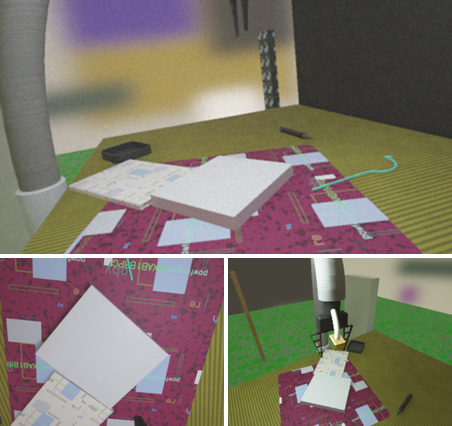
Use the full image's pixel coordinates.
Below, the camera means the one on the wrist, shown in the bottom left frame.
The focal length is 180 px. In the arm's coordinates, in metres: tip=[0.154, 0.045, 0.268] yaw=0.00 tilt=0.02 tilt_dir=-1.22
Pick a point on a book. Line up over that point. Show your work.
Book: pixel (62, 406)
Where the gripper would land: (97, 324)
Offset right in the picture ~ -0.084 m
Offset up in the picture ~ -0.187 m
Picture right, in the arm's axes = (cos(yaw), sin(yaw)) = (cos(0.00), sin(0.00)) = (1.000, 0.000)
Picture up, in the arm's axes = (-sin(yaw), cos(yaw)) = (0.000, 1.000)
Move = offset right * picture right + offset up * picture up = -0.084 * (1.000, 0.000) + (-0.187) * (0.000, 1.000) = (-0.084, -0.187) m
Goal = tip + move = (0.154, 0.045) + (-0.084, -0.187) = (0.070, -0.142) m
Distance to move = sqrt((-0.084)**2 + (-0.187)**2) = 0.205 m
Lined up to begin with (within 0.02 m)? 0.205 >= 0.02, so no
